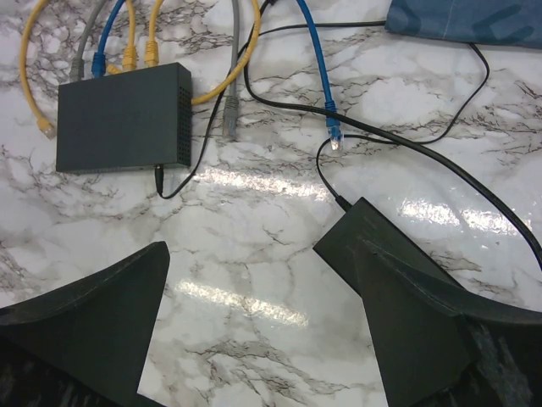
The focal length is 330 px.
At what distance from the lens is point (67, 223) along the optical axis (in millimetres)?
387

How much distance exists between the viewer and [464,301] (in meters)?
0.077

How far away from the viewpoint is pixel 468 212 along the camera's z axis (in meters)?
0.268

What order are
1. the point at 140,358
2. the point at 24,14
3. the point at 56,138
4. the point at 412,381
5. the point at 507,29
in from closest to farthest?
the point at 412,381 < the point at 140,358 < the point at 507,29 < the point at 56,138 < the point at 24,14

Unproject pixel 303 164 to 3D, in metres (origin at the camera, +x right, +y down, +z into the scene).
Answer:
(0.028, -0.038, 0.311)

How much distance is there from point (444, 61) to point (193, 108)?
0.793ft

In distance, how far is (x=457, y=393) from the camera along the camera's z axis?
0.069 m

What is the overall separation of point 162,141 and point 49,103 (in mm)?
204

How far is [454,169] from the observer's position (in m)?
0.265

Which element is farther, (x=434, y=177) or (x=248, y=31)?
(x=248, y=31)

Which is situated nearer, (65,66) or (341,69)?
(341,69)

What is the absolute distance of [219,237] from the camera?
329 millimetres

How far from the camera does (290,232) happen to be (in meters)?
0.309

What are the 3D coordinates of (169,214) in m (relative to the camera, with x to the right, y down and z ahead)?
(-0.108, 0.010, 0.348)

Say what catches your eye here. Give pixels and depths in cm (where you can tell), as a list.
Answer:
- switch (123,117): 34.0 cm
- thin black power lead (159,177): 33.4 cm
- black power brick (381,246)

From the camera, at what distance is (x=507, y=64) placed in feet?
0.882

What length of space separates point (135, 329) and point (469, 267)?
255mm

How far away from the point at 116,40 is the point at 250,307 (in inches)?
13.46
